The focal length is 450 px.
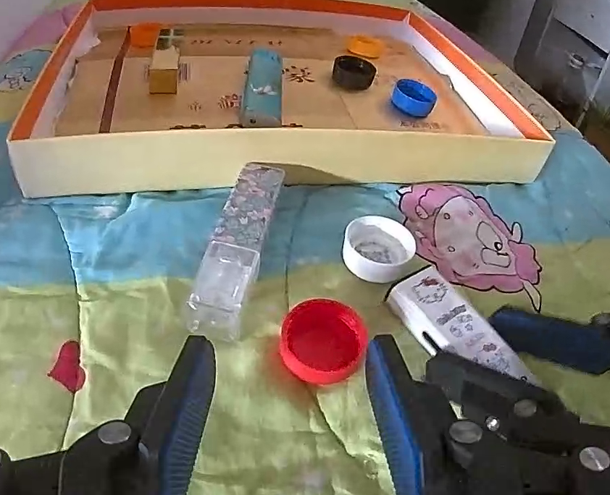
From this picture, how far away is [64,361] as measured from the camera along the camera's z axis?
0.445 feet

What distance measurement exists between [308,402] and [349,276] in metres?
0.059

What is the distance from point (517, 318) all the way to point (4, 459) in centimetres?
17.6

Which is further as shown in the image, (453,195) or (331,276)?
(453,195)

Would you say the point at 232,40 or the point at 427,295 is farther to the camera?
the point at 232,40

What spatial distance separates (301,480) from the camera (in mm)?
125

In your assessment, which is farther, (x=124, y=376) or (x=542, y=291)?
(x=542, y=291)

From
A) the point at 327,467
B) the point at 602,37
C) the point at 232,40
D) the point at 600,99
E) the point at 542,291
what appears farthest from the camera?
the point at 600,99

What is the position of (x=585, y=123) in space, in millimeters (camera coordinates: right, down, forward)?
(932, -399, 1216)

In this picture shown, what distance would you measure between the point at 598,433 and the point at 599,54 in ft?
5.278

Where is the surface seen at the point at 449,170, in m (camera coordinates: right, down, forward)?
(0.081, -0.042, 0.236)

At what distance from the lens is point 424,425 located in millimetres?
84

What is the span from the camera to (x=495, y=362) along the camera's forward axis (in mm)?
153

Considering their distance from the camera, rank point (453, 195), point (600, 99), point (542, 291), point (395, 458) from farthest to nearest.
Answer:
point (600, 99), point (453, 195), point (542, 291), point (395, 458)

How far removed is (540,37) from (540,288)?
62.45 inches

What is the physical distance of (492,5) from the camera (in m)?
2.025

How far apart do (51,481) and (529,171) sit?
0.283 meters

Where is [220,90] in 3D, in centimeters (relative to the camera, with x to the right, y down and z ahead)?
(-5.3, -9.9, 26.5)

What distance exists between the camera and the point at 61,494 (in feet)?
0.189

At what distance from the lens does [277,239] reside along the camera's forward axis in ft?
0.640

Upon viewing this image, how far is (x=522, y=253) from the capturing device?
21.4cm

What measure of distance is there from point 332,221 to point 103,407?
0.424 feet

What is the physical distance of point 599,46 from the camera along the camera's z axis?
3.596 ft
